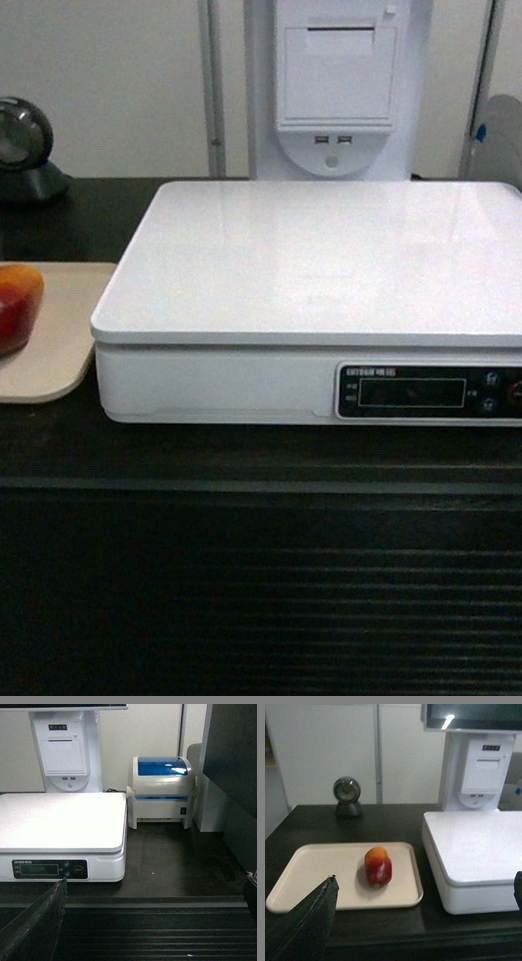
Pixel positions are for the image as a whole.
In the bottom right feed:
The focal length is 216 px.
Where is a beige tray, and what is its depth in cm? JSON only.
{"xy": [320, 875], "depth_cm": 49.0}
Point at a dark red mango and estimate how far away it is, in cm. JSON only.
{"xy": [378, 866], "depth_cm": 43.9}
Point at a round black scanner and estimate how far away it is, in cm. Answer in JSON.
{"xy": [347, 796], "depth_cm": 73.5}
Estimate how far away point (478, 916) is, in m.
0.398
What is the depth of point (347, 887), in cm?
45.7
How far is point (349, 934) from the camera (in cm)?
36.8
